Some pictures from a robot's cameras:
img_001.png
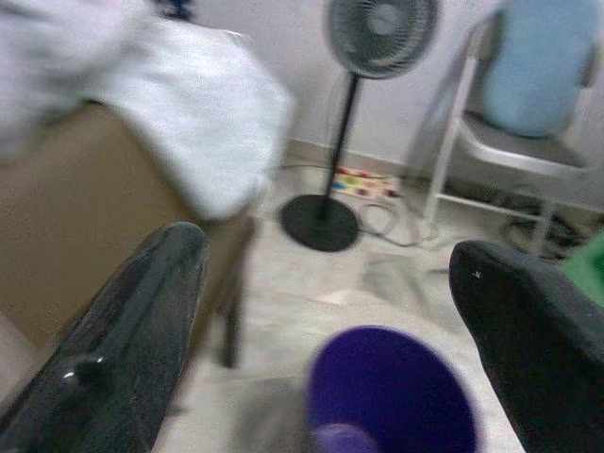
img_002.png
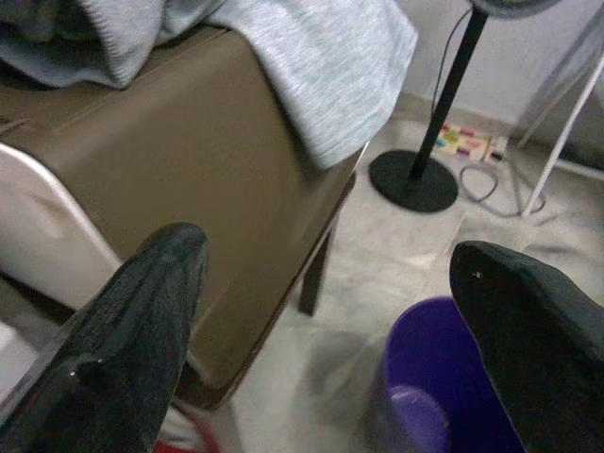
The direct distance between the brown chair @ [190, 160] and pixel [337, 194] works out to 20.9cm.
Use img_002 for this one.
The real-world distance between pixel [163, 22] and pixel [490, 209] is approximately 119.8cm.
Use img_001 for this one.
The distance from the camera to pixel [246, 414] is 81.1cm.
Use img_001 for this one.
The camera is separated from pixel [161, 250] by 7.9cm.
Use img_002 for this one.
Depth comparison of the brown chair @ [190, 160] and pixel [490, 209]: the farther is pixel [490, 209].
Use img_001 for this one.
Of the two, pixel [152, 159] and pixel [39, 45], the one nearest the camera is pixel [39, 45].
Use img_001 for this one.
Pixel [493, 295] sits 8.1cm from the camera.
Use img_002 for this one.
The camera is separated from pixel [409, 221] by 111.1cm.
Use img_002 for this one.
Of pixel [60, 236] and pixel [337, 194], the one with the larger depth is pixel [337, 194].
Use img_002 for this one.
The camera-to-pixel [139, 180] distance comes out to 16.6cm.
